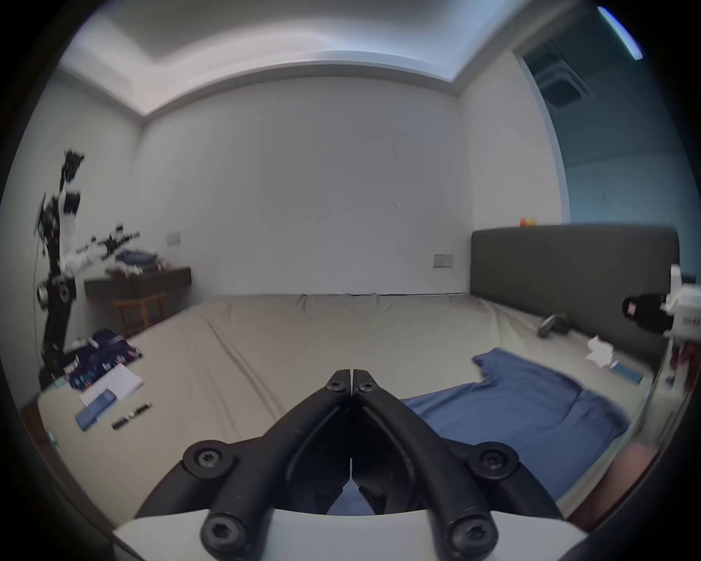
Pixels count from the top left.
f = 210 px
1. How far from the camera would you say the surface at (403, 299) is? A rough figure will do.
In camera coordinates, the surface at (403, 299) has a depth of 52 inches.
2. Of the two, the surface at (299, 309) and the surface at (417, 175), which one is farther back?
Between the surface at (417, 175) and the surface at (299, 309), the one that lies farther from the camera is the surface at (417, 175).
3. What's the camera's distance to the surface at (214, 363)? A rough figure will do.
The camera depth at the surface at (214, 363) is 20 inches.
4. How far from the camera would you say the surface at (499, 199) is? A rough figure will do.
The surface at (499, 199) lies at roughly 44 inches from the camera.
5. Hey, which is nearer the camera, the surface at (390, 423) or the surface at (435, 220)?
Checking the surface at (390, 423) against the surface at (435, 220), the one with less depth is the surface at (390, 423).
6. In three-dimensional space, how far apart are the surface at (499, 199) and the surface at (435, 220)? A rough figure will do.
Between the surface at (499, 199) and the surface at (435, 220), the distance is 20 inches.
